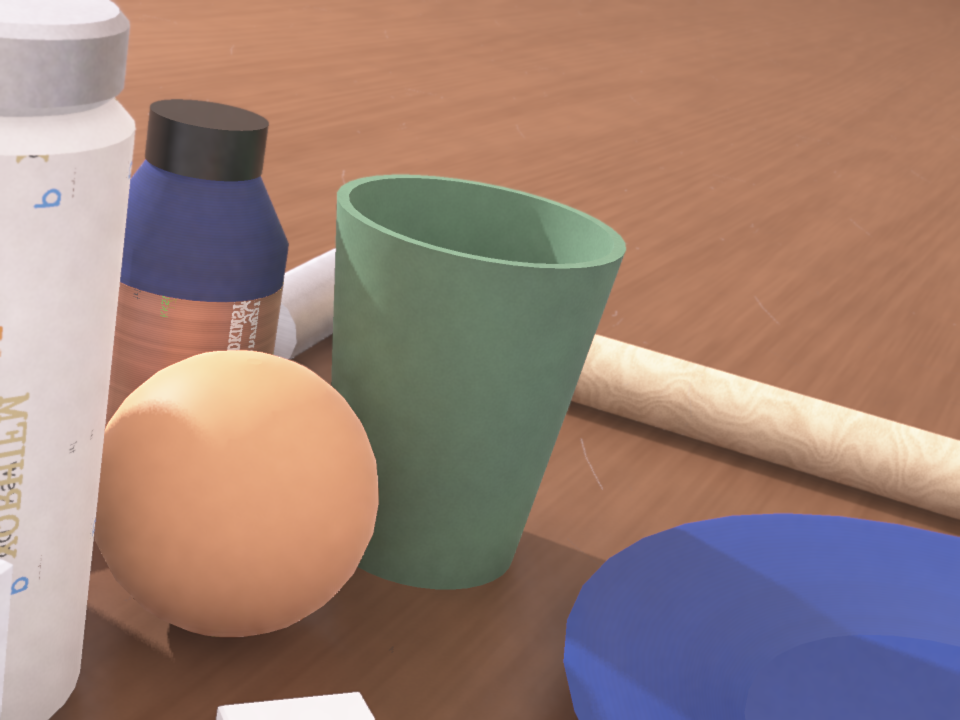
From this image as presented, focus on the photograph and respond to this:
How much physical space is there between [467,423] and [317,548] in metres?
0.06

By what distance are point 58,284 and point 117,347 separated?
0.12 m

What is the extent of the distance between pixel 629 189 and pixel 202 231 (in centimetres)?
51.1

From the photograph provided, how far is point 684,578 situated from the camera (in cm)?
37.2

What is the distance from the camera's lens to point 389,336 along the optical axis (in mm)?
341

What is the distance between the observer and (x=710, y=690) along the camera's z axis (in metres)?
0.34

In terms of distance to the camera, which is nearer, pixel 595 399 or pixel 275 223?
pixel 275 223

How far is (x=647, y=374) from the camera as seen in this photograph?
487 mm

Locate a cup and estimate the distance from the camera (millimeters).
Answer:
[460, 359], 337 millimeters

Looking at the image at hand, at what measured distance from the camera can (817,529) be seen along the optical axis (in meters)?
0.41

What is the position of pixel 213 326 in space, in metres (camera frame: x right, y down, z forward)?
(-0.067, -0.008, 0.361)

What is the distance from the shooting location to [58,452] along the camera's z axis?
258 mm

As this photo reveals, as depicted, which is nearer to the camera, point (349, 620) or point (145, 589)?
point (145, 589)

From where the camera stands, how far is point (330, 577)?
31.3 cm

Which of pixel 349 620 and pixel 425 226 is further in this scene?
pixel 425 226

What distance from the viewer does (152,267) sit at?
35.4 centimetres

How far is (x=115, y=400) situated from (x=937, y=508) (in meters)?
0.26

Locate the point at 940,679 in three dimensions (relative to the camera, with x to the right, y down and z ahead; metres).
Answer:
(0.118, 0.082, 0.366)
